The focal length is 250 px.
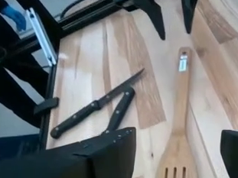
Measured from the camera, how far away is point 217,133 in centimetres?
32.6

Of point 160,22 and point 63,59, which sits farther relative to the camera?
point 63,59

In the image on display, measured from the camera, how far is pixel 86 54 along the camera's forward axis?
0.621 metres

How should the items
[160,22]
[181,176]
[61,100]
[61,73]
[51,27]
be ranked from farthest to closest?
[51,27] > [61,73] > [61,100] > [160,22] > [181,176]

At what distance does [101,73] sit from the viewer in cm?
54.2

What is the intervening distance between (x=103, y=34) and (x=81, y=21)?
0.099 metres

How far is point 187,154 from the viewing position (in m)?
0.328

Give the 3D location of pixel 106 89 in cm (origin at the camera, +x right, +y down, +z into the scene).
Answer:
(-2.2, 0.2, 50.0)

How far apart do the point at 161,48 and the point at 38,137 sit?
11.79 inches

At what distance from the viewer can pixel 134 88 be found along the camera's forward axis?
0.466 meters

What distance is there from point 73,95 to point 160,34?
23.0cm

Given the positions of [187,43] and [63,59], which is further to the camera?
[63,59]

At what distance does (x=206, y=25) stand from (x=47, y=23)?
1.406ft

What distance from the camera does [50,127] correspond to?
509 millimetres

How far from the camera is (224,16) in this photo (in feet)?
1.544

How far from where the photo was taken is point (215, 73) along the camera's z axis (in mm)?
393

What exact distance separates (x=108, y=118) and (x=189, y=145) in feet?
0.537

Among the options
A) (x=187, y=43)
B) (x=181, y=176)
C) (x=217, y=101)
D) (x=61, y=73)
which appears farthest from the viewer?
(x=61, y=73)

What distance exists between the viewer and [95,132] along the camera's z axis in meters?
0.441

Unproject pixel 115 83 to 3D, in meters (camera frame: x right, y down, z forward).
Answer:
(-0.006, -0.010, 0.500)

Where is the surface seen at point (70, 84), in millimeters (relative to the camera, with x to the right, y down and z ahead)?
(-103, -10, 571)

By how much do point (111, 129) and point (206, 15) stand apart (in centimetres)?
30.6

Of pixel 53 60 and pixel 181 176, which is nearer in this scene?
pixel 181 176
